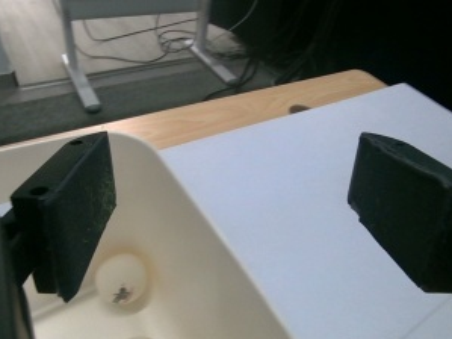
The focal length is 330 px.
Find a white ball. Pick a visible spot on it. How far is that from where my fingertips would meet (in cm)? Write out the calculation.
Where the fingertips would meet: at (225, 167), depth: about 10.8 cm
White ball: at (121, 273), depth: about 27.1 cm
Forward = object depth - fingertip depth = 27.1 - 10.8 = 16.3 cm
Right of the fingertips: about -7.9 cm
Down from the fingertips: about 8.0 cm
Distance = sqrt(forward^2 + right^2 + down^2) = sqrt(16.3^2 + (-7.9)^2 + 8.0^2) = 19.8 cm
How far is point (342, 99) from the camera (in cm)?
60.9
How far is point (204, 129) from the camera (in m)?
0.48
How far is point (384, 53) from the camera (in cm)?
136.8
